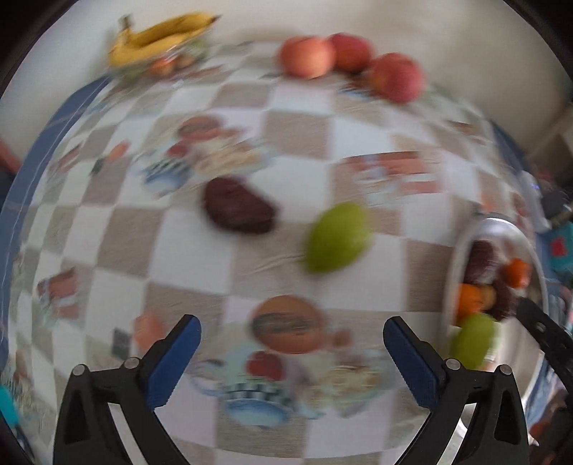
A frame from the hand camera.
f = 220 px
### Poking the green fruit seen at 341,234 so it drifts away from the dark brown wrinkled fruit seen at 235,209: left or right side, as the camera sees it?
left

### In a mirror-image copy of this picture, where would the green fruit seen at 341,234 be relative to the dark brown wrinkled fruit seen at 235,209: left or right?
left

